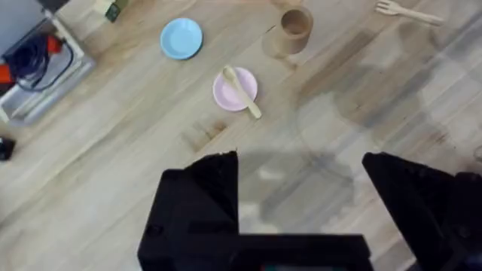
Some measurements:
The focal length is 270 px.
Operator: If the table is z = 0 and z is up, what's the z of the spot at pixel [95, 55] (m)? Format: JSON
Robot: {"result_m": 0.000}
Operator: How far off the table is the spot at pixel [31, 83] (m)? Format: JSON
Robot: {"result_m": 0.044}
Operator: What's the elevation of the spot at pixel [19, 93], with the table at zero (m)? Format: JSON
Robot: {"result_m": 0.038}
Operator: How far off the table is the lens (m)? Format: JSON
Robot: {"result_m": 0.479}
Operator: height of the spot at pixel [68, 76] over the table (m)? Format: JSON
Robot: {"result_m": 0.023}
